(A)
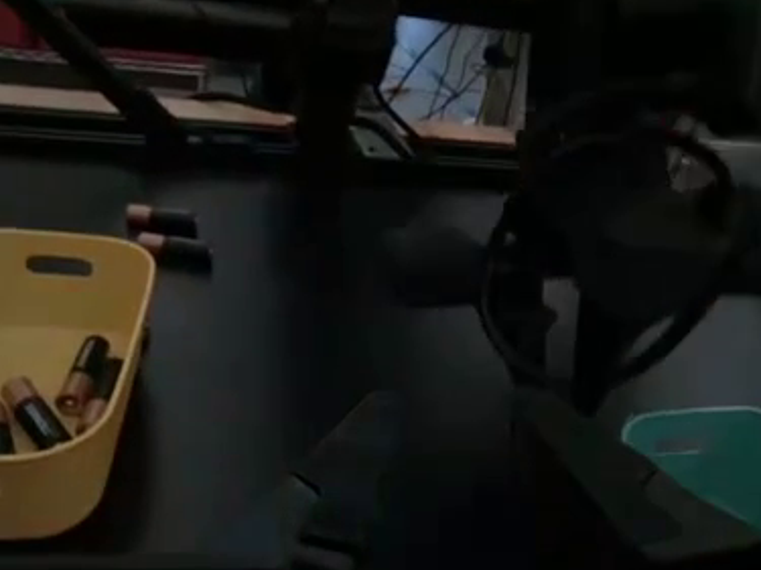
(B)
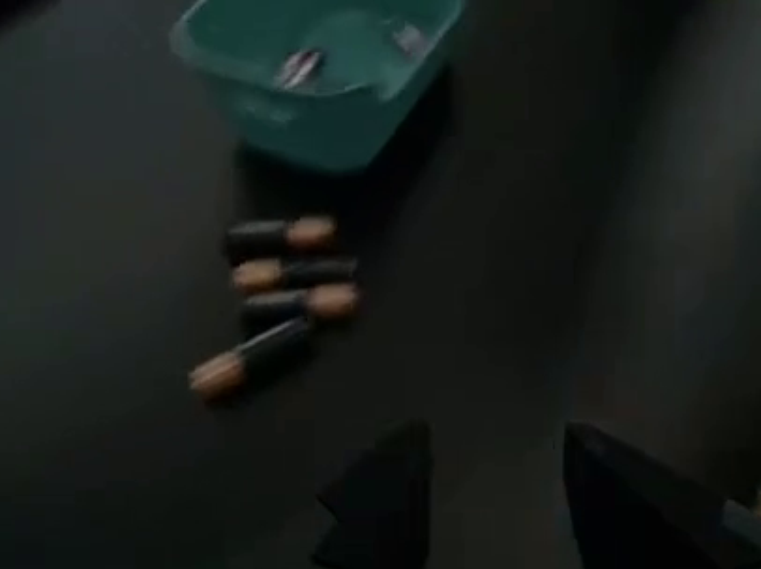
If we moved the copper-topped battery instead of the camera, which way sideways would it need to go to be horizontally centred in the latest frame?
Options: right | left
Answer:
right
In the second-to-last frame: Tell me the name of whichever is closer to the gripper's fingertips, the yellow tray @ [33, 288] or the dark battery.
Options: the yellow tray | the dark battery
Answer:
the dark battery
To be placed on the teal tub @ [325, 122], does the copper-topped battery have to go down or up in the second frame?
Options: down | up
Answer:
up
